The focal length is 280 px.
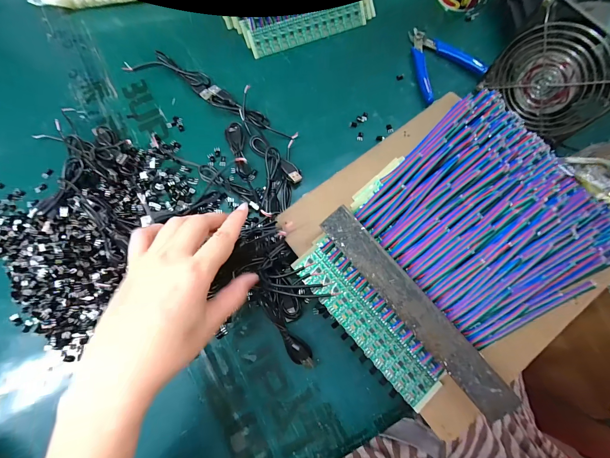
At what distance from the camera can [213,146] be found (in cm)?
33.8

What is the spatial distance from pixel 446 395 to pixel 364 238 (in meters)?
0.153

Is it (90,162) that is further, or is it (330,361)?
(90,162)

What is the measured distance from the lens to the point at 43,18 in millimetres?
388

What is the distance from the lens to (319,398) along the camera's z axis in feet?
0.892

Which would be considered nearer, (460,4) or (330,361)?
(330,361)

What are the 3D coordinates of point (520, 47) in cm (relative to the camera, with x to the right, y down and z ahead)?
(22.3, -18.9, 28.9)

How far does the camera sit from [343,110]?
0.354 m

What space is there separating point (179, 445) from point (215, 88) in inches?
15.26

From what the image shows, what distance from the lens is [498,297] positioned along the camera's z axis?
23.1 centimetres

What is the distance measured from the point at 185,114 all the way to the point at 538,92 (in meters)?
0.402

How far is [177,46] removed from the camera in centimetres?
38.6

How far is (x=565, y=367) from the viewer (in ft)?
1.941

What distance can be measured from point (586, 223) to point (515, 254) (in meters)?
0.051

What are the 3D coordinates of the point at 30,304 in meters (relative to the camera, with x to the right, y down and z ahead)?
(-0.276, 0.076, 0.281)

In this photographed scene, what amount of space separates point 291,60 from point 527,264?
35.6 centimetres

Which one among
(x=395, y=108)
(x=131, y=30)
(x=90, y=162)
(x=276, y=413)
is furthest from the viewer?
(x=131, y=30)

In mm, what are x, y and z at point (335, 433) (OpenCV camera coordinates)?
(29, 194, 264)

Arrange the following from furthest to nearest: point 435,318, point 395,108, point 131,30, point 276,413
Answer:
point 131,30 → point 395,108 → point 276,413 → point 435,318

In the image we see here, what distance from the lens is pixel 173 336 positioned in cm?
17.1

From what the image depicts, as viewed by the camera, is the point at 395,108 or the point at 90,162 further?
the point at 395,108

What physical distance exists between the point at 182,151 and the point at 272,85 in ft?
0.473

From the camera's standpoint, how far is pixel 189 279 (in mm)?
179
